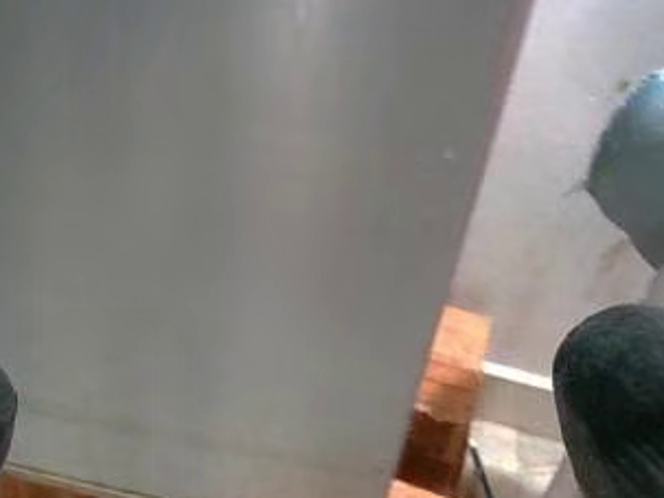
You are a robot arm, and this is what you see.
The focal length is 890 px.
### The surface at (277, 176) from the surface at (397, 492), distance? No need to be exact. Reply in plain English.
As the crow flies, the surface at (277, 176) to the surface at (397, 492) is 42 cm.

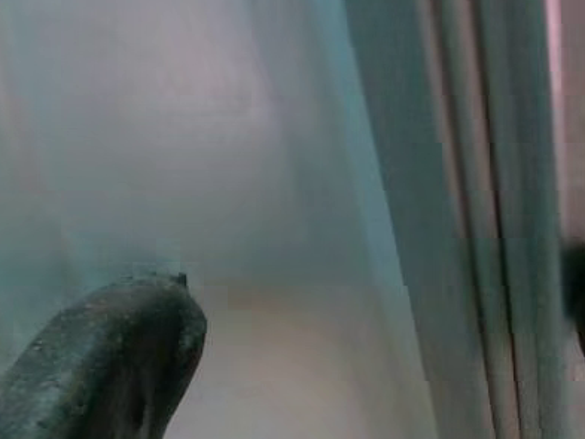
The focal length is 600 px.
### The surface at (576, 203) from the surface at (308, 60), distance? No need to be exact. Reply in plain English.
As the crow flies, the surface at (576, 203) to the surface at (308, 60) is 4 cm.

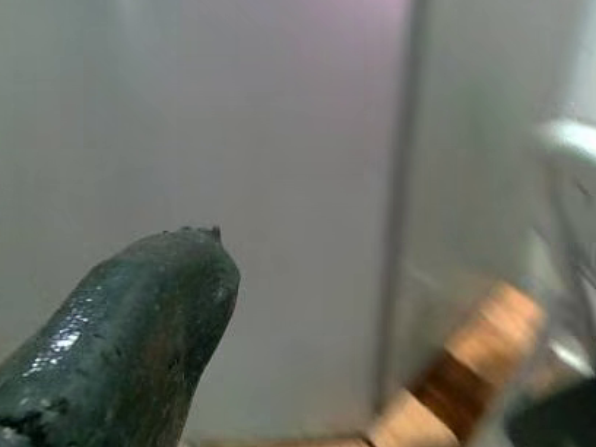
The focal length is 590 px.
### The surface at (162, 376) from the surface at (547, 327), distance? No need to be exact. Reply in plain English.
As the crow flies, the surface at (162, 376) to the surface at (547, 327) is 52 cm.

